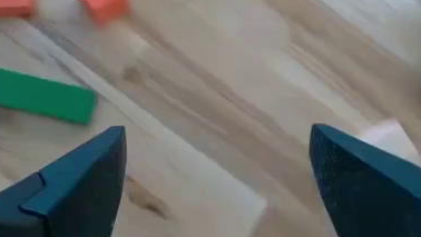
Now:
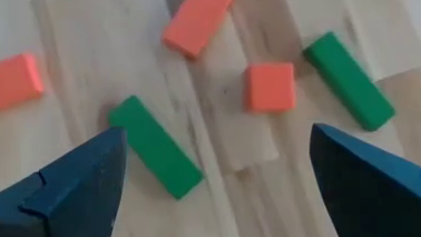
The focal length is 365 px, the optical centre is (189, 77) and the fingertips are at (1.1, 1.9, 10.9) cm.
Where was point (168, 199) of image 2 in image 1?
[76, 129]
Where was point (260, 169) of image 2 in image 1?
[142, 62]
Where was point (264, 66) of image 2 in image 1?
out of view
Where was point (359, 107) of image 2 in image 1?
out of view
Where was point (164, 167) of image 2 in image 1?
[57, 107]
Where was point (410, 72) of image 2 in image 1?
out of view
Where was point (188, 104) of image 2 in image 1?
[48, 49]
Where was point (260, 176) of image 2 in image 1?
[145, 66]
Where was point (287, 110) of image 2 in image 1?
[126, 0]
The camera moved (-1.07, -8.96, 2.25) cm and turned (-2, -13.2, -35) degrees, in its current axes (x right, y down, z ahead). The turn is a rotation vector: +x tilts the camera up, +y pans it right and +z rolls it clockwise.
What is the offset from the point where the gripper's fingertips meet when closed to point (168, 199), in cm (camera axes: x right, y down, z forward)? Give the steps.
Same point in image 1: (76, 129)
Lens distortion: small
Corrected for the turn = (76, 129) rotated by (2, 13.2, 35) degrees = (154, 68)
Parallax in y = 68 - 199 = -131 px
Pixels from centre = 68 - 77 = -9 px
Depth = (focal length * move down - pixels from centre * move ahead) / parallax = (365 * (-8.96) - (-9) * 2.25) / (-131) = (-3270.4 - (-20.25)) / (-131) = -3250.15 / (-131) = 24.8 cm
Right of the camera = (x - centre x) * depth / focal length = (168 - 189) * 24.8 / 365 = -1.4 cm
Down from the camera = (y - centre y) * depth / focal length = (199 - 77) * 24.8 / 365 = 8.3 cm
Offset = (right, down, depth) - fingertips = (-1.4, 8.3, 24.8) - (1.1, 1.9, 10.9) = (-2.5, 6.4, 13.9) cm
Between the fingers? no
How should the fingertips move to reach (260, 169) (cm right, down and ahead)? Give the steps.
Same point in image 1: (142, 62)
Lens distortion: small
Corrected for the turn = (142, 62) rotated by (2, 13.2, 35) degrees = (242, 51)
Parallax in y = 51 - 169 = -118 px
Pixels from centre = 51 - 77 = -26 px
Depth = (focal length * move down - pixels from centre * move ahead) / parallax = (365 * (-8.96) - (-26) * 2.25) / (-118) = (-3270.4 - (-58.5)) / (-118) = -3211.9 / (-118) = 27.2 cm
Right of the camera = (x - centre x) * depth / focal length = (260 - 189) * 27.2 / 365 = 5.3 cm
Down from the camera = (y - centre y) * depth / focal length = (169 - 77) * 27.2 / 365 = 6.9 cm
Offset = (right, down, depth) - fingertips = (5.3, 6.9, 27.2) - (1.1, 1.9, 10.9) = (4.2, 5.0, 16.3) cm
Between the fingers? no
